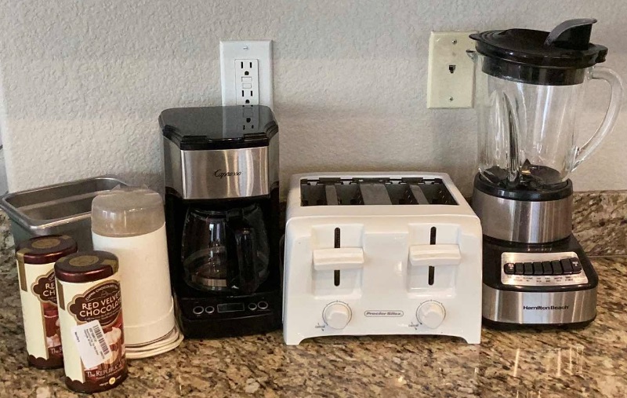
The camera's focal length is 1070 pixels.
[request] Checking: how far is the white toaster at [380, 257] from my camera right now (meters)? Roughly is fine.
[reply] 1.4 m.
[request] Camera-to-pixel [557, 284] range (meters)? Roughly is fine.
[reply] 1.5 m.
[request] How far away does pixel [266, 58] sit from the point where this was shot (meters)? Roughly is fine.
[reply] 1.6 m.
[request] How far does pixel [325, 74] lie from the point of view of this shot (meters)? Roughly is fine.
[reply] 1.6 m.
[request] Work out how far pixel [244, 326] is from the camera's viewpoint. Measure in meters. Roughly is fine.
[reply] 1.5 m.
